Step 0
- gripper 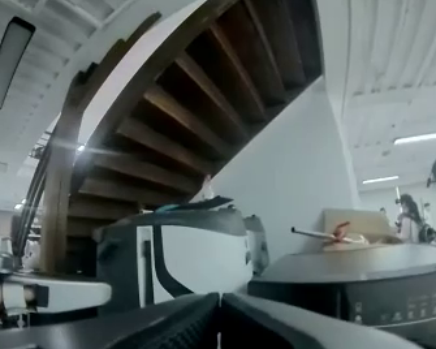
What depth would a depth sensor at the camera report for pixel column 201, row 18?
Approx. 3.3 feet.
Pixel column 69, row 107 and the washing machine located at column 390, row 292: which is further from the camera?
Pixel column 69, row 107.
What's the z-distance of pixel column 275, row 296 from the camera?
Approx. 1.2 feet.
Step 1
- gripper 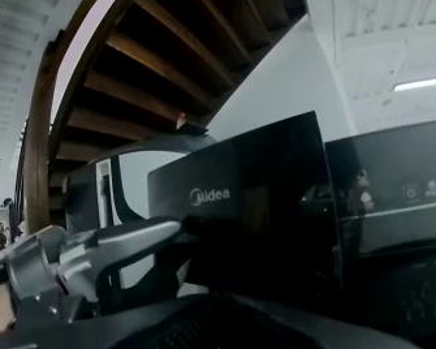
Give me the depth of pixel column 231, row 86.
Approx. 6.2 feet.
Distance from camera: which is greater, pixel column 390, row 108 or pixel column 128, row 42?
Pixel column 390, row 108.
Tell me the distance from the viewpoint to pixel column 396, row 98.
Approx. 10.1 feet.
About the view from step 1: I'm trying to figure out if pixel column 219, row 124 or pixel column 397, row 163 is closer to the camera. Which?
Pixel column 397, row 163.
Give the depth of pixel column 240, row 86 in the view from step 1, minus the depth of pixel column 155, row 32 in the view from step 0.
2.3 feet.
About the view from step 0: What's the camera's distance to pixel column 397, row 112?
Approx. 8.4 feet.
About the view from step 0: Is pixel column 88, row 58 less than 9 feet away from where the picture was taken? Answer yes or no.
Yes.
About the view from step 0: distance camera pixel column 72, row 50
Approx. 4.9 feet.
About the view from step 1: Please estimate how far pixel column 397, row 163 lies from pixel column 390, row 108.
Approx. 15.9 feet.
